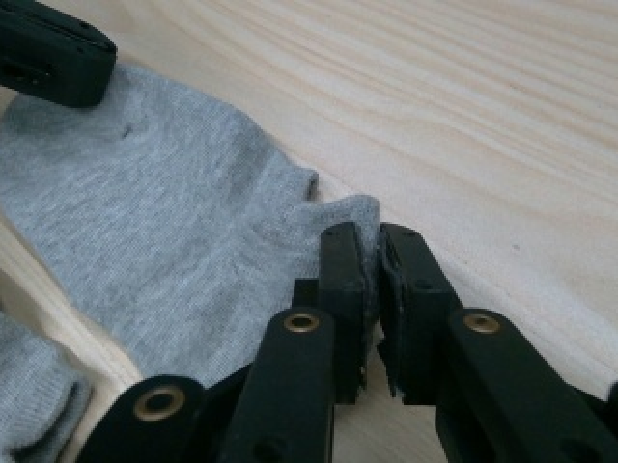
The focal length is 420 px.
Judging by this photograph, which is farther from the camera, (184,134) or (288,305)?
(184,134)

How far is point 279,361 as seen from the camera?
60 millimetres

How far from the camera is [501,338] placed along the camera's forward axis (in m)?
0.063

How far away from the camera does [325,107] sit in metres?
0.157

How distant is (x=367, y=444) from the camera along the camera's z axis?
10.7cm

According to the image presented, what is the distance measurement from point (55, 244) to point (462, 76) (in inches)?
5.95

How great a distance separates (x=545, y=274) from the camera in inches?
4.65

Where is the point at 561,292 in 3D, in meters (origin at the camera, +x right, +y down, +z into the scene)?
(0.072, 0.017, 0.115)

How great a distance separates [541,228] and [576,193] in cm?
1.7

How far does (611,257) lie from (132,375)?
0.451ft

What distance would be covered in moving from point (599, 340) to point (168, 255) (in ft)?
0.395

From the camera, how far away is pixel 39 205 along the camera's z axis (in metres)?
0.145

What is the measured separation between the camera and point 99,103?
163 mm

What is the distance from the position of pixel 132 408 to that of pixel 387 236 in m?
0.059

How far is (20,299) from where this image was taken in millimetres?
141

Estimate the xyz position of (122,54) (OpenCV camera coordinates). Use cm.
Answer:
(-8.1, -7.7, 18.6)

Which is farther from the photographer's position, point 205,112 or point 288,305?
point 205,112

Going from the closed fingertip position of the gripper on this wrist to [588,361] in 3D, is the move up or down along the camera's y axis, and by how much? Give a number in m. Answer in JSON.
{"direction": "down", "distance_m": 0.028}

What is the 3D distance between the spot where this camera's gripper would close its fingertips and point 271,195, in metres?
0.034

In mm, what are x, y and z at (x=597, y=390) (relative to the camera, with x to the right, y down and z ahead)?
(74, 41, 103)

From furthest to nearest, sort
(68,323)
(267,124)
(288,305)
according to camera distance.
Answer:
(267,124) → (68,323) → (288,305)

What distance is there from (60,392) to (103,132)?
3.64 inches

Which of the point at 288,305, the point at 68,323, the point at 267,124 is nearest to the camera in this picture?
the point at 288,305

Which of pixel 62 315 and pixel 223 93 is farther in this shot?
pixel 223 93

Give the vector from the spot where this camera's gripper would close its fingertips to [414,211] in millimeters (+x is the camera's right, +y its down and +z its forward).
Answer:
(19, -13, 22)

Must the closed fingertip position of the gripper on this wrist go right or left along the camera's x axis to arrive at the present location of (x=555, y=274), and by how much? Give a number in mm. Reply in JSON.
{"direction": "right", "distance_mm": 57}

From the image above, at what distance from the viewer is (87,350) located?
0.127m
